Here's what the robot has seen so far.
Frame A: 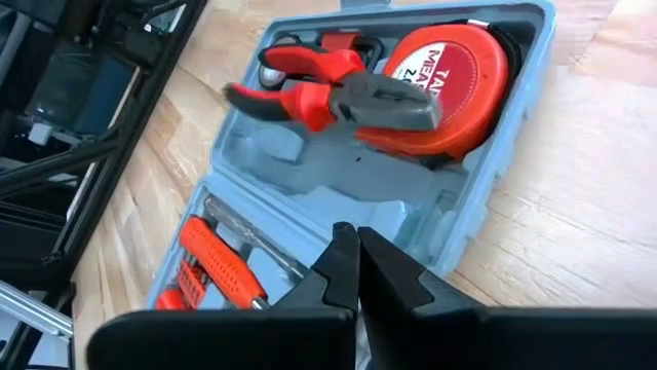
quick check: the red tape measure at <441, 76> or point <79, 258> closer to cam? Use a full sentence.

Depth-wise, of the red tape measure at <441, 76> and point <79, 258>, the nearer is the red tape measure at <441, 76>.

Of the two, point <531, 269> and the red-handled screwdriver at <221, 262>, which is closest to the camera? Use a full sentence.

Checking point <531, 269> against the red-handled screwdriver at <221, 262>, the one with less depth is point <531, 269>.

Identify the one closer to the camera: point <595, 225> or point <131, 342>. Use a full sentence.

Of the two, point <595, 225> and point <131, 342>, the one nearest the camera is point <131, 342>.

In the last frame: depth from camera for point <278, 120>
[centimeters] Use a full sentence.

In camera coordinates, point <278, 120> has a depth of 19.0 cm.

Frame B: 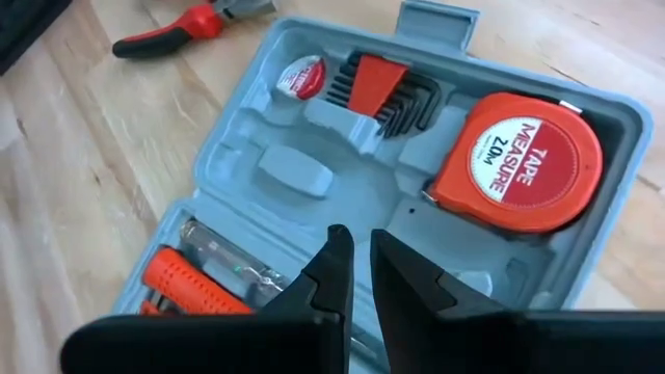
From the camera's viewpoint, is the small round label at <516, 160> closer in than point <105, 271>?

Yes.

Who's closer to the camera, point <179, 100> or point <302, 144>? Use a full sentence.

In the depth comparison of point <179, 100> and point <302, 144>, the closer one is point <302, 144>.

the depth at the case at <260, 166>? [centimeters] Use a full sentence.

The photo places the case at <260, 166> at a depth of 20.7 cm.

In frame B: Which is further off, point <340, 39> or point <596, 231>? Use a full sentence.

Of the two, point <340, 39> and point <596, 231>, the farther is point <340, 39>.

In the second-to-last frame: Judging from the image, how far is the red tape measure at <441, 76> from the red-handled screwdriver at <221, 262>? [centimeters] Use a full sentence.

The direct distance between the red tape measure at <441, 76> and the red-handled screwdriver at <221, 262> works out to 16.5 cm.

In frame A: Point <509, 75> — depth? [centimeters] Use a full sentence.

Point <509, 75> has a depth from the camera of 12.8 cm.

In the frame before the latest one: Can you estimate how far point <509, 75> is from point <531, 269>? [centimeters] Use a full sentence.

Taking depth into account, point <531, 269> and point <509, 75> are 7.5 cm apart.

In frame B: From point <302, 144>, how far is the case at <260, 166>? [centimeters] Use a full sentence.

Going straight from point <302, 144> to the case at <260, 166> covers 2.9 cm.

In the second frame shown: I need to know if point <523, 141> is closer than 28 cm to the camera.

Yes.

